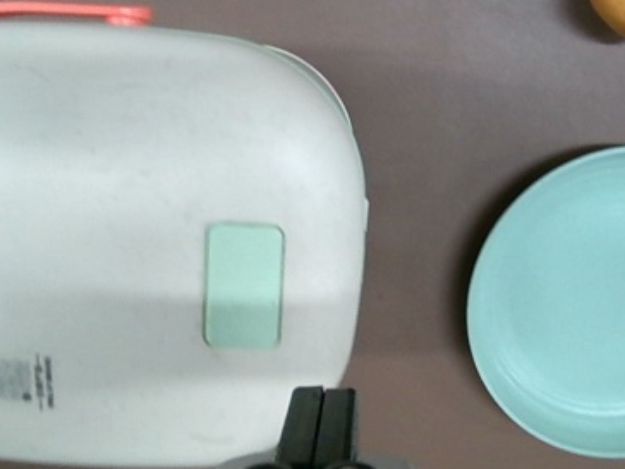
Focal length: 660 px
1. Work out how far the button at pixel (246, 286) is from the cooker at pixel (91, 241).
5.2 cm.
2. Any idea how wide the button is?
2.5 cm.
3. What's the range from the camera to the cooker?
21.3 cm.
